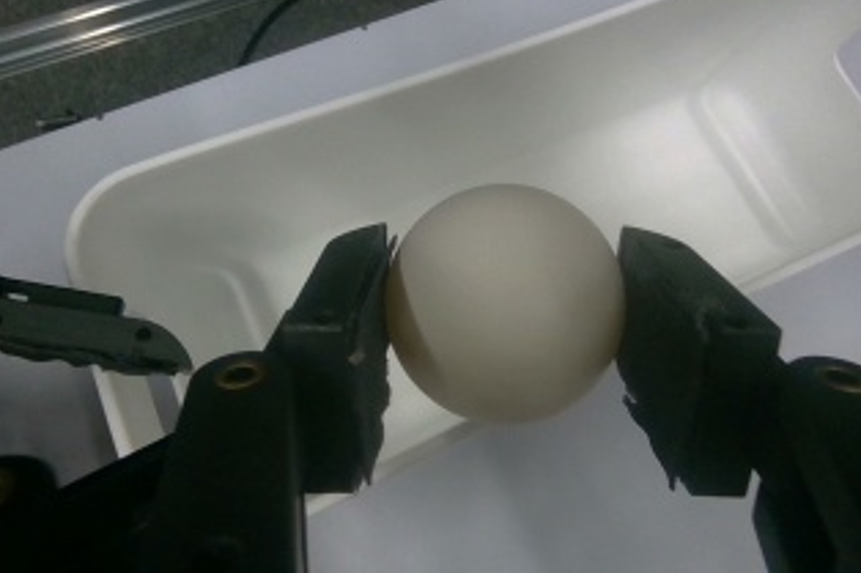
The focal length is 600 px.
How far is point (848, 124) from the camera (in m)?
0.238
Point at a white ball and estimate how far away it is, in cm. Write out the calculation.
Position in the image: (503, 300)
Endpoints: (504, 185), (504, 423)
Span in the image = 423 - 185 = 238 px
True span ≈ 3.7 cm
Distance = focal length * true span / span in the image = 600 * 3.7 / 238 = 9.3 cm
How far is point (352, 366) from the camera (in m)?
0.074
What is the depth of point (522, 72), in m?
0.194
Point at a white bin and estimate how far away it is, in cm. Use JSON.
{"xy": [738, 39], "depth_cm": 24.7}
